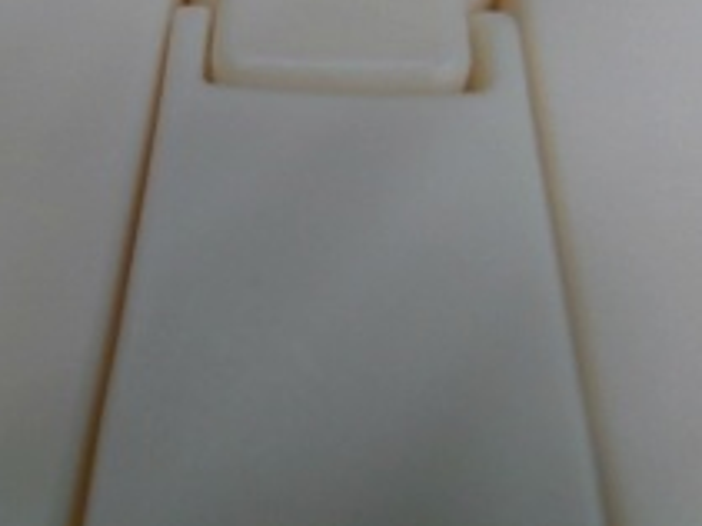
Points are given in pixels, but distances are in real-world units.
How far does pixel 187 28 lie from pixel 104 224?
0.87 inches

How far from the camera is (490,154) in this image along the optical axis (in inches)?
2.58

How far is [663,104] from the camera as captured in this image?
0.07 metres

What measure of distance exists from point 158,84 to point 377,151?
0.02 metres

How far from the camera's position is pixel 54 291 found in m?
0.06

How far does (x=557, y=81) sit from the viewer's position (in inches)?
2.78

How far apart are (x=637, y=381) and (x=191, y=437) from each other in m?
0.03

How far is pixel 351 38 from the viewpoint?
0.229ft

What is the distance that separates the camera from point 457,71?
0.227 feet

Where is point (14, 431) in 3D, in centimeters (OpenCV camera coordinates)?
(-2.6, 1.3, 5.3)

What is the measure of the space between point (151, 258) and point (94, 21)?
0.03 meters

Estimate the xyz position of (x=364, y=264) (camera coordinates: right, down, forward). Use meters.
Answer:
(0.001, 0.000, 0.060)

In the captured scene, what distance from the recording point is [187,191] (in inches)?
2.39

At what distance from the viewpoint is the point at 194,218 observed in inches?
2.35

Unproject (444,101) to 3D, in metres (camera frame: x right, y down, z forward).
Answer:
(0.008, -0.015, 0.067)

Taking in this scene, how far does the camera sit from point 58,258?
58mm

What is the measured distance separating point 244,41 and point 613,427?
4.5 cm
